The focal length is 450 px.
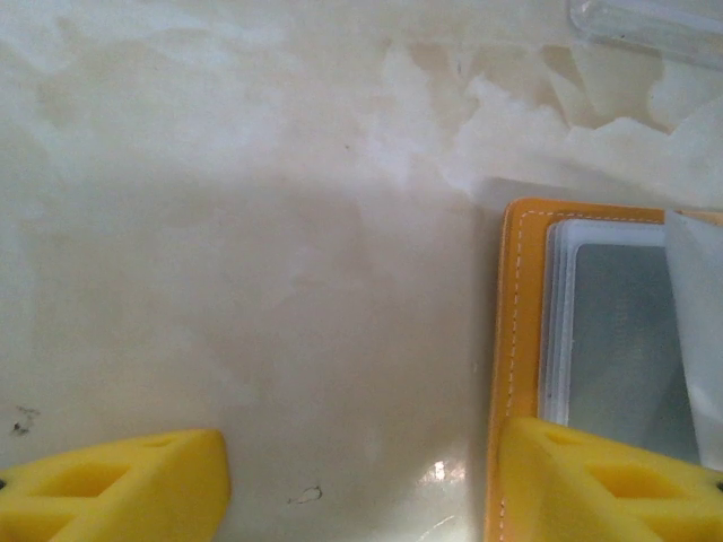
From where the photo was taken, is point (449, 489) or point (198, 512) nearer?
point (198, 512)

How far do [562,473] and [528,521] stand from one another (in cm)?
1.7

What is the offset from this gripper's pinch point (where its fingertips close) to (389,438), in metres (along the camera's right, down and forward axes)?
(0.007, 0.003, 0.008)

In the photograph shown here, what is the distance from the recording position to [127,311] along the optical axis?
3.37 inches

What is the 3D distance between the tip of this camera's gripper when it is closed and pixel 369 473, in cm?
1.3

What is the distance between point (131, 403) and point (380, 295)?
0.181 feet

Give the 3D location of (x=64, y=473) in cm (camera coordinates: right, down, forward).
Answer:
(-4.4, 3.1, 6.7)

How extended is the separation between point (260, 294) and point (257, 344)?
0.035 ft

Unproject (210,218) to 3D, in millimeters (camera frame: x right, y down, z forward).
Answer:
(-29, -11, 89)

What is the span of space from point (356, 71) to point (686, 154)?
9.9 centimetres

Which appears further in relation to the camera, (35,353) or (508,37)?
(508,37)

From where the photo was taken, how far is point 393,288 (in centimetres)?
10.1

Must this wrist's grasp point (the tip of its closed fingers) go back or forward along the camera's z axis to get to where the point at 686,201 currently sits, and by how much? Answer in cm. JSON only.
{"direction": "forward", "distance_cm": 3.2}

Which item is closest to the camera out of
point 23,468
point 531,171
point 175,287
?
point 23,468

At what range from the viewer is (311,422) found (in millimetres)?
96

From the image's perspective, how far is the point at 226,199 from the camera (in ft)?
0.296

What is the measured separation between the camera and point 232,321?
0.091 m

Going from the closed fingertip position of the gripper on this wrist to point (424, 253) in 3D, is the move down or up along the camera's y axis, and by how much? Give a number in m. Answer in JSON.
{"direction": "up", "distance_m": 0.039}

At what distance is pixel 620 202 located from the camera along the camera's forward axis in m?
0.119

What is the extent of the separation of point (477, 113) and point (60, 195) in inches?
3.57

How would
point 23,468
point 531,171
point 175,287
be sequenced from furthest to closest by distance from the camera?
1. point 531,171
2. point 175,287
3. point 23,468

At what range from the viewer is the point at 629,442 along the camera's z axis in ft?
0.351

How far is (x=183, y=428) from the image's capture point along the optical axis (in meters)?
0.087

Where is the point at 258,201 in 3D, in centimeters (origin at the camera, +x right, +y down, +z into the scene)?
(-2.0, -1.5, 9.2)

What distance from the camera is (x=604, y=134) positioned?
0.383 feet

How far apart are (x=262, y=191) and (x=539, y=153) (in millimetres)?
69

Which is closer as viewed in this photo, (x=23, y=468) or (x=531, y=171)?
(x=23, y=468)
